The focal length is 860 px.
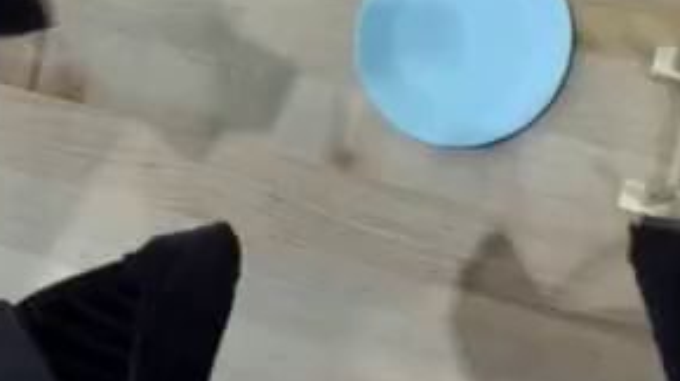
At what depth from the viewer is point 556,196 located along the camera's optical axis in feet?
1.416

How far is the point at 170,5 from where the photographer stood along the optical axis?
506mm

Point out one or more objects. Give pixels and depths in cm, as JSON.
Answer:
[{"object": "blue plate", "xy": [467, 34], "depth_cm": 44.6}]

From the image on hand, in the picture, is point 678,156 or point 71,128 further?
point 71,128

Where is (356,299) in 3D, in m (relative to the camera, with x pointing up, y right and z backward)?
(-0.058, 0.009, -0.459)

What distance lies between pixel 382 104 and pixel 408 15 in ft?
0.164

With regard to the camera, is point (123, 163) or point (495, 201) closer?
point (495, 201)

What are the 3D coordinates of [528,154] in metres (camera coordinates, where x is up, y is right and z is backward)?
(0.019, 0.097, -0.437)

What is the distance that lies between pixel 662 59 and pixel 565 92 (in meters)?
0.052

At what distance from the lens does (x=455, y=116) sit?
0.443m

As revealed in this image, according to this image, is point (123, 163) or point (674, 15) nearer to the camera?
point (674, 15)

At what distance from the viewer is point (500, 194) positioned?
0.440m

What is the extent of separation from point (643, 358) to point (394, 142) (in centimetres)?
16.9

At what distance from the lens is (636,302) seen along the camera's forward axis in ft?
1.364

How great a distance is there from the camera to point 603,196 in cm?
42.4

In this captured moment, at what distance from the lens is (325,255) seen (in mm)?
466

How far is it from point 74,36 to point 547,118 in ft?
0.923

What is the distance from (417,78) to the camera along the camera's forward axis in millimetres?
452
